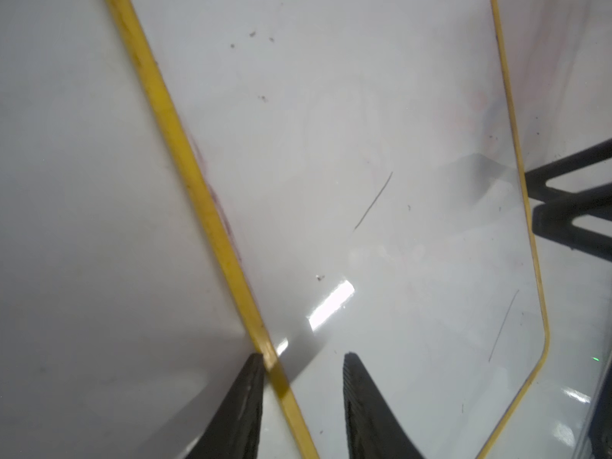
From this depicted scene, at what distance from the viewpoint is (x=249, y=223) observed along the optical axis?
9.1 centimetres

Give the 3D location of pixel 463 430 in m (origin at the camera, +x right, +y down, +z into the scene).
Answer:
(0.103, 0.123, 0.169)

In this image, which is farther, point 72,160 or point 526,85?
point 526,85

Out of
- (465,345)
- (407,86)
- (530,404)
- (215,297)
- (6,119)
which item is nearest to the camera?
(6,119)

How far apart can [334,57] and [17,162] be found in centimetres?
10.4

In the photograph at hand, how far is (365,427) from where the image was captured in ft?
0.222

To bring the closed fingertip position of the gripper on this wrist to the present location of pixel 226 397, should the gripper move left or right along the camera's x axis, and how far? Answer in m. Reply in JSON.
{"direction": "left", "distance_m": 0.023}

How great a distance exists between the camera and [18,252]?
6.3 centimetres

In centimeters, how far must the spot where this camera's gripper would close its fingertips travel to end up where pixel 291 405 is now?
2.0

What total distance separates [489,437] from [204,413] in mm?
210

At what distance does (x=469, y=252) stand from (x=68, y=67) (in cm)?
19.5

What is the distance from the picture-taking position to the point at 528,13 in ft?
0.592

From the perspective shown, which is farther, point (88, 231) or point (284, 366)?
point (284, 366)

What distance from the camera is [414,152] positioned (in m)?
0.130

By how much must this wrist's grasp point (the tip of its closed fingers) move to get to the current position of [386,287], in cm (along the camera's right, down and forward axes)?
(3.9, -2.2, 3.0)

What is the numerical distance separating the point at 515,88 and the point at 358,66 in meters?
0.143

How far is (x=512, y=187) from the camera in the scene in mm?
183

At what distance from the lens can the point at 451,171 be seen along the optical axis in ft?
0.478

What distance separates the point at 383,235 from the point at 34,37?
0.128 m

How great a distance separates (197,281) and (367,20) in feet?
0.399

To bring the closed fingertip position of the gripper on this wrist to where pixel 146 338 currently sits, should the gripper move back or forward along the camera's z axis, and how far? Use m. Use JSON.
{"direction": "back", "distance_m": 0.018}

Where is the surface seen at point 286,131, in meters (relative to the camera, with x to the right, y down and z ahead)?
(-0.007, -0.034, 0.095)

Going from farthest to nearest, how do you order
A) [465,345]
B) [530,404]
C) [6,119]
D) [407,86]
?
[530,404] > [465,345] > [407,86] > [6,119]

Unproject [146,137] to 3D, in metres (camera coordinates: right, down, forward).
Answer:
(-0.046, -0.025, 0.074)

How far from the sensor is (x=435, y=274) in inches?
5.68

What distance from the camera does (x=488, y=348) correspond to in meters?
0.178

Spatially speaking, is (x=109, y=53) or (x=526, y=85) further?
(x=526, y=85)
